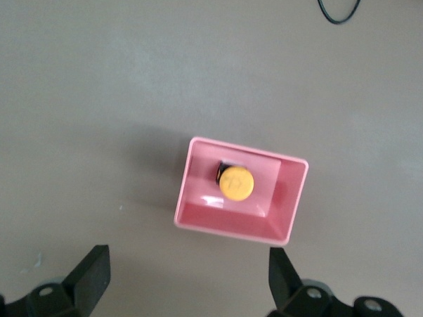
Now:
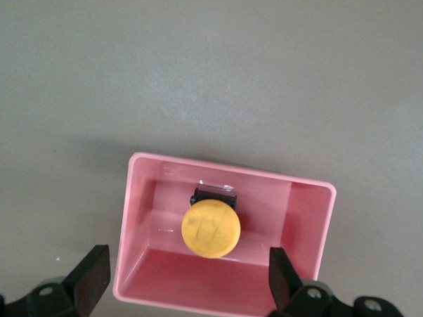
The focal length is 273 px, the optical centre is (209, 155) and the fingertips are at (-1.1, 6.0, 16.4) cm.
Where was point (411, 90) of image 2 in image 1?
[360, 106]
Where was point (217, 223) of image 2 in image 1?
[241, 179]
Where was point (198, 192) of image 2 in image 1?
[223, 164]
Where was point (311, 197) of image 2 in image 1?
[293, 170]
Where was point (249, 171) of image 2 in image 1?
[259, 151]
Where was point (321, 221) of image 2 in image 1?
[298, 185]
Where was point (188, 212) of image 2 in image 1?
[224, 173]
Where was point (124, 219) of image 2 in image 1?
[184, 176]
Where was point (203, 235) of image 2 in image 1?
[232, 187]
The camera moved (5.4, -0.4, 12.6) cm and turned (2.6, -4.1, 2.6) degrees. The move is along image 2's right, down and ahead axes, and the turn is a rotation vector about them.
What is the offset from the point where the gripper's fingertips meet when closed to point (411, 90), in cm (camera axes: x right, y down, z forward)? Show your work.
Same point in image 1: (360, 106)
Lens distortion: small
Corrected for the turn = (360, 106) rotated by (-2.6, 4.1, -2.6) degrees = (383, 109)
Shift in x = 383 - 411 = -28 px
Pixels from centre = 383 - 209 = 174 px
Depth = (focal length × move right - pixels from centre × move ahead) / shift = (273 × 5.4 - 174 × 12.6) / (-28) = (1474.2 - 2192.4) / (-28) = -718.2 / (-28) = 25.7 cm
Right of the camera ≈ 19.2 cm
Down from the camera ≈ -6.2 cm
From the fingertips = (right, down, depth) - fingertips = (19.2, -6.2, 25.7) - (-1.1, 6.0, 16.4) = (20.3, -12.2, 9.3) cm
Between the fingers? no
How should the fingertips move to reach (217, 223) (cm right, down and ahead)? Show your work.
Same point in image 1: (241, 179)
Lens distortion: small
Corrected for the turn = (241, 179) rotated by (-2.6, 4.1, -2.6) degrees = (263, 190)
Shift in x = 263 - 217 = 46 px
Pixels from centre = 263 - 209 = 54 px
Depth = (focal length × move right - pixels from centre × move ahead) / shift = (273 × 5.4 - 54 × 12.6) / 46 = (1474.2 - 680.4) / 46 = 793.8 / 46 = 17.3 cm
Right of the camera = (x - centre x) × depth / focal length = (217 - 209) × 17.3 / 273 = 0.5 cm
Down from the camera = (y - centre y) × depth / focal length = (223 - 155) × 17.3 / 273 = 4.3 cm
From the fingertips = (right, down, depth) - fingertips = (0.5, 4.3, 17.3) - (-1.1, 6.0, 16.4) = (1.6, -1.7, 0.9) cm
Between the fingers? maybe
